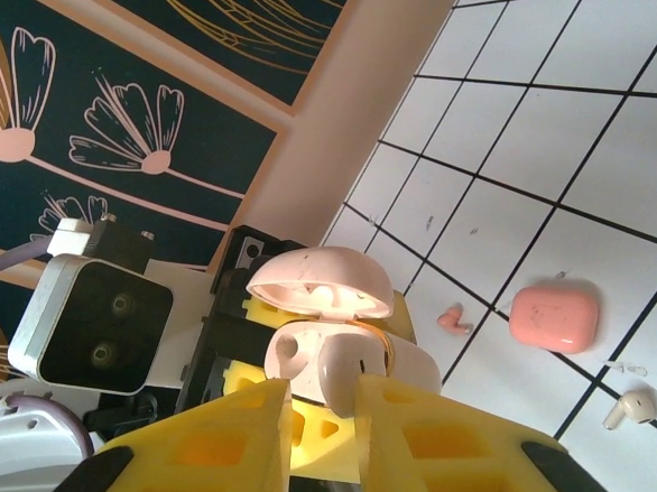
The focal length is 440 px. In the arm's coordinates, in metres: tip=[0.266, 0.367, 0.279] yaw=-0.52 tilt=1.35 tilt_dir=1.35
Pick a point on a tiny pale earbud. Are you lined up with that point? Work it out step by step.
Tiny pale earbud: at (635, 405)
Spot straight below the gripper: right of the picture
Gap right in the picture: about -0.022 m
Gap up in the picture: about 0.064 m
Picture right, in the arm's axes = (cos(yaw), sin(yaw)) = (cos(-0.52), sin(-0.52)) = (0.868, -0.497)
Picture up, in the arm's axes = (-sin(yaw), cos(yaw)) = (0.497, 0.868)
Move = gap right * picture right + gap up * picture up = -0.022 * (0.868, -0.497) + 0.064 * (0.497, 0.868) = (0.013, 0.066) m
New position = tip + move = (0.266, 0.367) + (0.013, 0.066) = (0.279, 0.433) m
Distance to move = sqrt(0.013^2 + 0.066^2) = 0.067 m
Lined up (within 0.02 m)? 0.067 >= 0.02, so no
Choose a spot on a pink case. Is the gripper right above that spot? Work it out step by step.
Pink case: at (553, 319)
Spot straight below the gripper: right of the picture
Gap right in the picture: about -0.042 m
Gap up in the picture: about 0.128 m
Picture right, in the arm's axes = (cos(yaw), sin(yaw)) = (cos(-0.52), sin(-0.52)) = (0.868, -0.497)
Picture up, in the arm's axes = (-sin(yaw), cos(yaw)) = (0.497, 0.868)
Move = gap right * picture right + gap up * picture up = -0.042 * (0.868, -0.497) + 0.128 * (0.497, 0.868) = (0.027, 0.132) m
New position = tip + move = (0.266, 0.367) + (0.027, 0.132) = (0.293, 0.499) m
Distance to move = sqrt(0.027^2 + 0.132^2) = 0.135 m
Lined up (within 0.02 m)? 0.135 >= 0.02, so no
